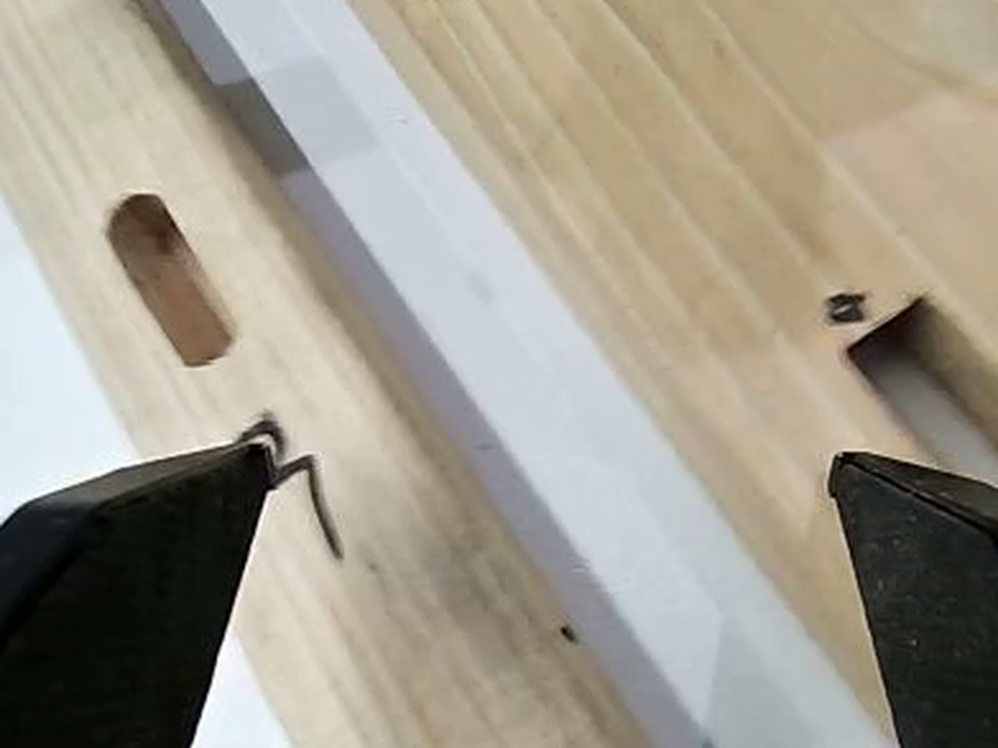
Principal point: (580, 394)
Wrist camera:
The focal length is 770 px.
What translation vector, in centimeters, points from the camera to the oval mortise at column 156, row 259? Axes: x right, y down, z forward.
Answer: -6.8, -2.4, 12.9
